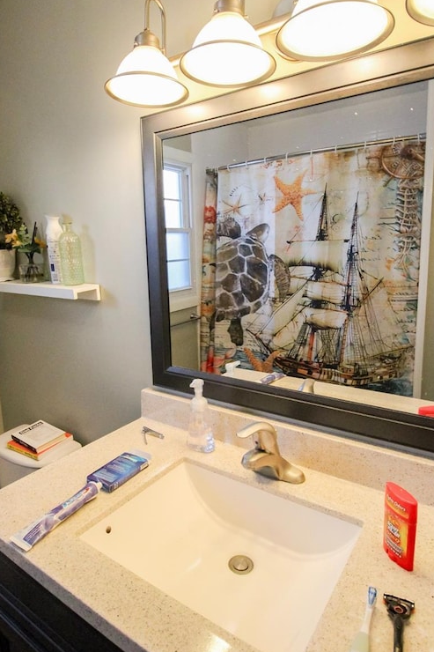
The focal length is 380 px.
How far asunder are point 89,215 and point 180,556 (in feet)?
3.50

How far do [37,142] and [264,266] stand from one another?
41.8 inches

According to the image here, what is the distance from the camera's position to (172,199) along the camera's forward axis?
110cm

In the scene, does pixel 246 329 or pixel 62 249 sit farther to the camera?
pixel 62 249

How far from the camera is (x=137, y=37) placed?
0.86 meters

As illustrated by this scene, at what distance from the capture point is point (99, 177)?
126 centimetres

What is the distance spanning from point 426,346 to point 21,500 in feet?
3.09

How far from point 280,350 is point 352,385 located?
0.64 feet

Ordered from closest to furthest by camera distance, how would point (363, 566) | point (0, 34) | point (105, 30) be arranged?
point (363, 566)
point (105, 30)
point (0, 34)

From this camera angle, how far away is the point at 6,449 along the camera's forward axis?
1.48m

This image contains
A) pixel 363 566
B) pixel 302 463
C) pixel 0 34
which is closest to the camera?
pixel 363 566

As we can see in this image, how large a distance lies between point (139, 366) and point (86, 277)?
1.24 feet

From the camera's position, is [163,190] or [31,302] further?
[31,302]

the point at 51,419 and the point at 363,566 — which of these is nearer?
the point at 363,566

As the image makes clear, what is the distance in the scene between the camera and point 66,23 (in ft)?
4.05

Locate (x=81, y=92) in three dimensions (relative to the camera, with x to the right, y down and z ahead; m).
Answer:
(-0.45, -0.77, 1.24)

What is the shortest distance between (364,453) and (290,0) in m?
1.01

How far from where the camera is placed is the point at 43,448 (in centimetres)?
142

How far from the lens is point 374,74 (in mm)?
773

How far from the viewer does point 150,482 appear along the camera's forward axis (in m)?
0.92

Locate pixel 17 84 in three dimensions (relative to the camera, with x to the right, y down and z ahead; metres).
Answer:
(-0.77, -0.94, 1.44)

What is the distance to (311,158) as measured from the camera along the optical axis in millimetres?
886

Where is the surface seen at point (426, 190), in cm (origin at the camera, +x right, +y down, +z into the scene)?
(41, -27, 77)
